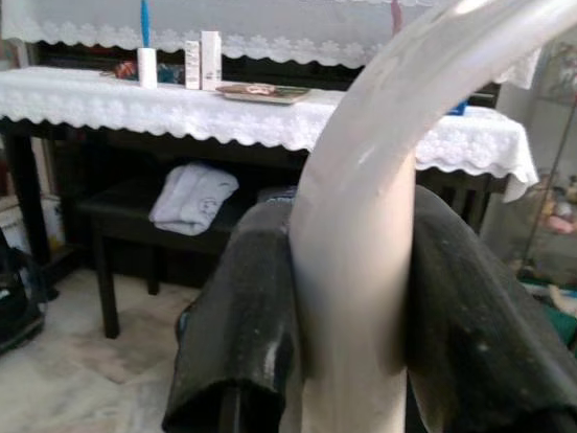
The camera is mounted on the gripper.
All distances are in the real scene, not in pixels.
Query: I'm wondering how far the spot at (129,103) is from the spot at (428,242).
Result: 1109 mm
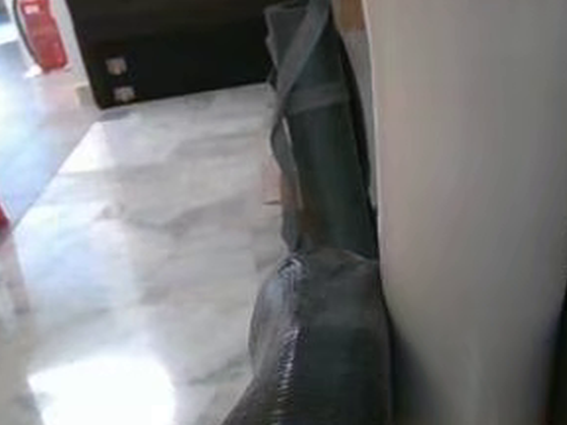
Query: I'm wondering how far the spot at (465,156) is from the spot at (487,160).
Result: 2 mm
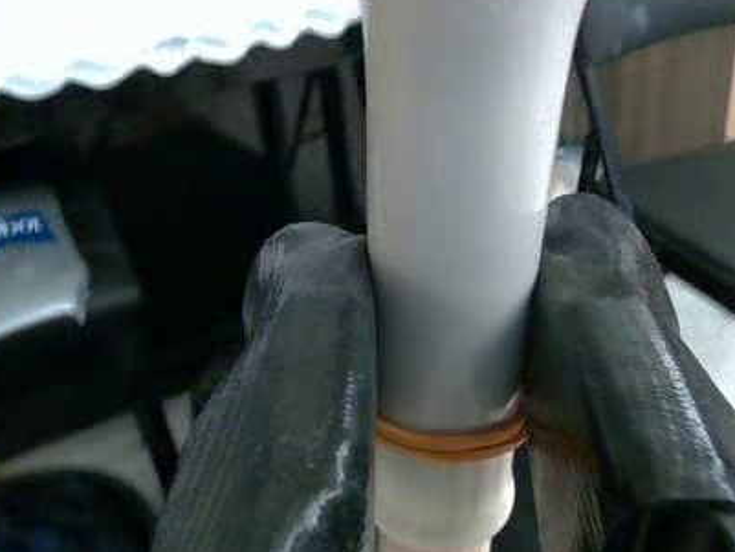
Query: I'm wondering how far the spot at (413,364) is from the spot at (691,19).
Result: 949 mm
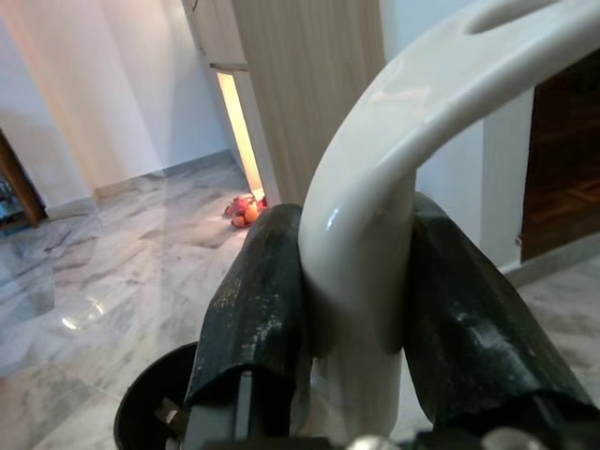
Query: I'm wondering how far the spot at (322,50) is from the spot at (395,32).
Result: 218 mm
